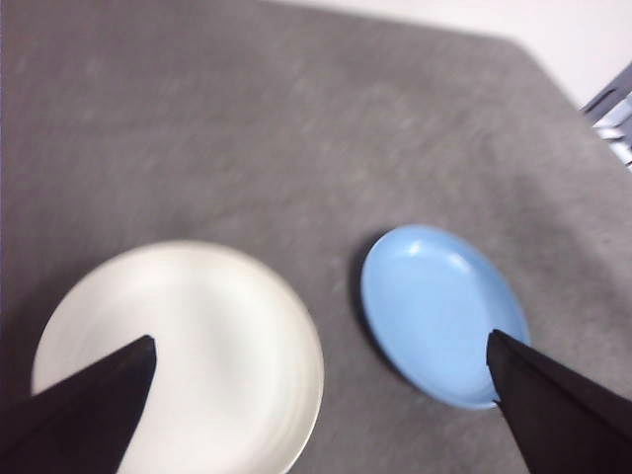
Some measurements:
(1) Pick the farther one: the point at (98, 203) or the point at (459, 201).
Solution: The point at (459, 201)
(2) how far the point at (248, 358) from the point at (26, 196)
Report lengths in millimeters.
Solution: About 229 mm
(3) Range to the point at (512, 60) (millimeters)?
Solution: About 1000 mm
